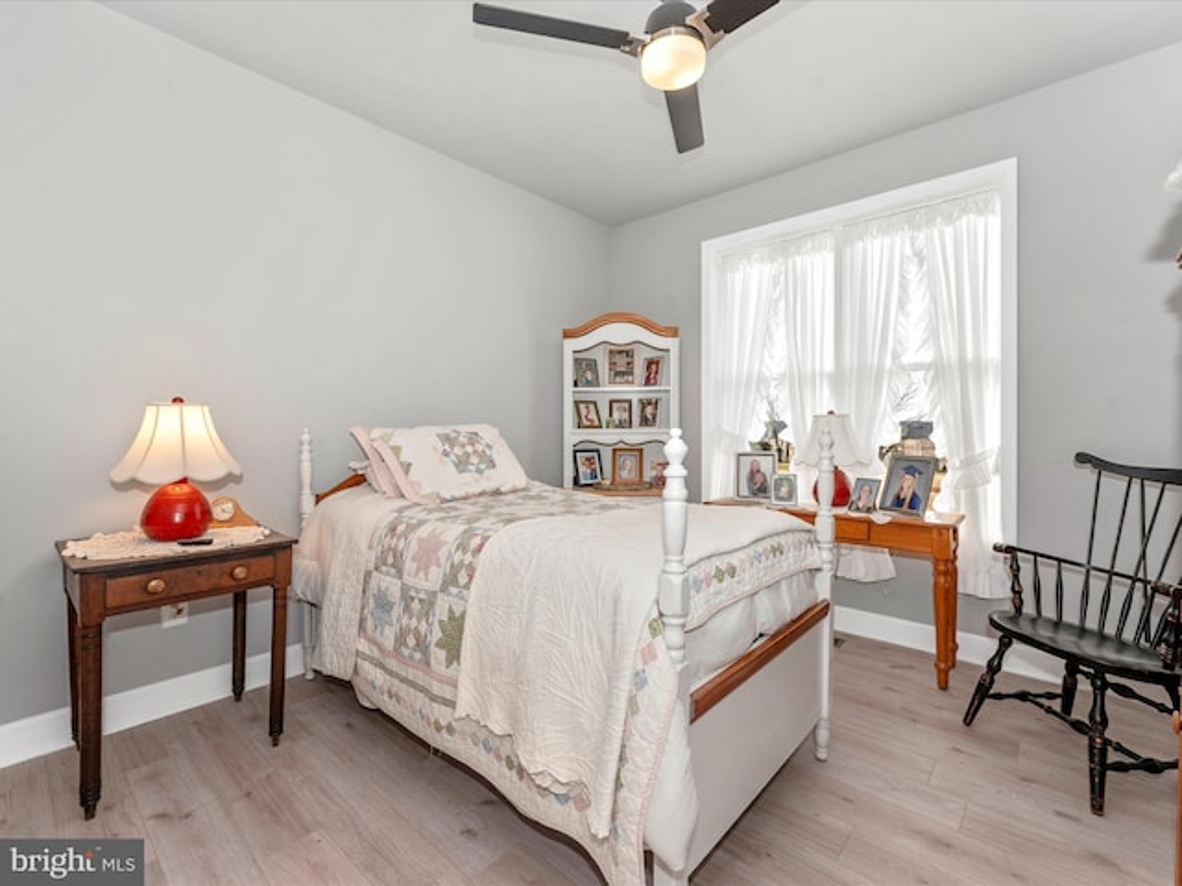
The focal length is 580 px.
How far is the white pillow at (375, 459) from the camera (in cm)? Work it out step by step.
Edge pixels: (356, 426), (389, 497)
Actual span ≈ 35.4 cm
Apparent span = √((389 − 356)² + (497 − 426)²) = 78 px
Distance from the camera = focal length × actual span / apparent span = 580 × 35.4 / 78 = 263.2 cm
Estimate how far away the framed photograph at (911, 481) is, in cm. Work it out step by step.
Edge pixels: (915, 456), (902, 513)
Actual span ≈ 29.2 cm
Apparent span = √((915 − 902)² + (513 − 456)²) = 58 px
Distance from the camera = focal length × actual span / apparent span = 580 × 29.2 / 58 = 292.0 cm
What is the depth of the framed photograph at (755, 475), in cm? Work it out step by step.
Edge pixels: (755, 451), (755, 500)
Actual span ≈ 28.2 cm
Apparent span = 500 − 451 = 49 px
Distance from the camera = focal length × actual span / apparent span = 580 × 28.2 / 49 = 333.8 cm
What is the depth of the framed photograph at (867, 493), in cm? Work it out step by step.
Edge pixels: (869, 477), (861, 512)
Actual span ≈ 18.4 cm
Apparent span = √((869 − 861)² + (512 − 477)²) = 36 px
Distance from the camera = focal length × actual span / apparent span = 580 × 18.4 / 36 = 296.4 cm
